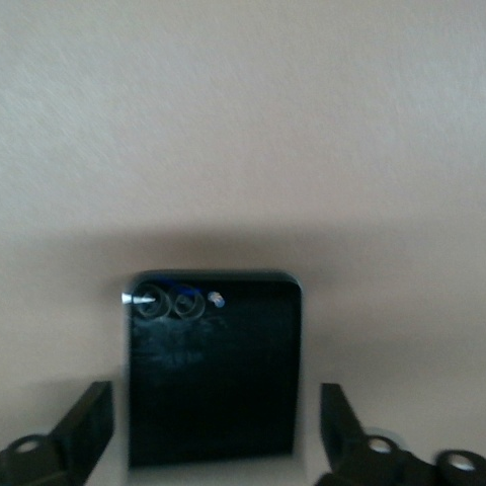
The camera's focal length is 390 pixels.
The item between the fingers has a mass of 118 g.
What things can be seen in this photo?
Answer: There is a shiny black phone with two camera lenses, a plain beige surface, and two black gripper fingers.
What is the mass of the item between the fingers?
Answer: Its mass is 118 g.
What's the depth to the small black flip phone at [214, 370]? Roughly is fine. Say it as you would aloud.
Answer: Fifteen centimetres
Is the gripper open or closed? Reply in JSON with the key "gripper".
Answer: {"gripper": "open"}
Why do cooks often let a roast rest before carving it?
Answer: Resting helps the meat hold on to its juices when it is cut.
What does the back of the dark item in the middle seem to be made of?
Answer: It seems to be made of glass or glossy plastic.
